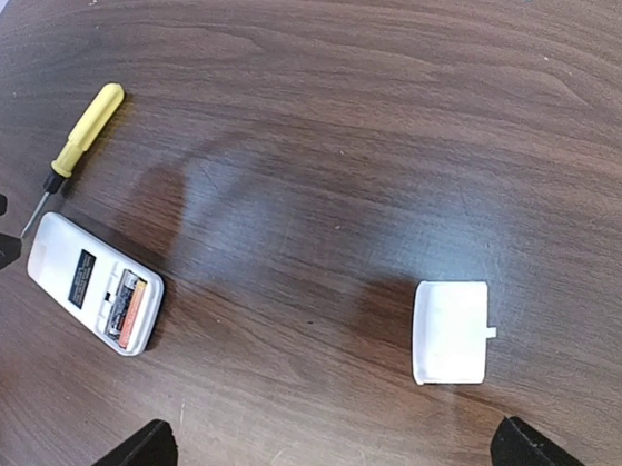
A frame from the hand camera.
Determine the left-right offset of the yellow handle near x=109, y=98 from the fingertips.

It's 167 millimetres left.

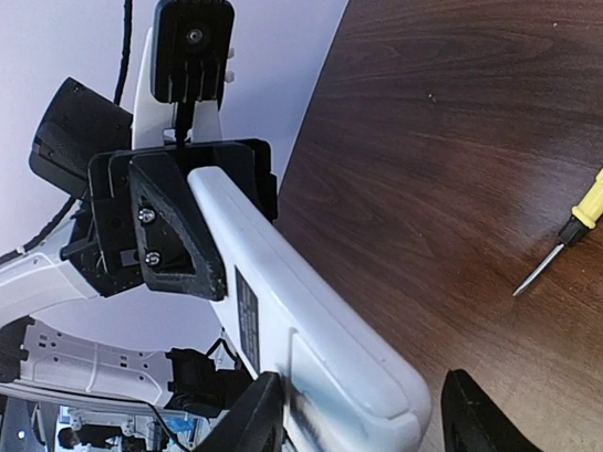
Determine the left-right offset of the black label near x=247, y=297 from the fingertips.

It's 33 millimetres left.

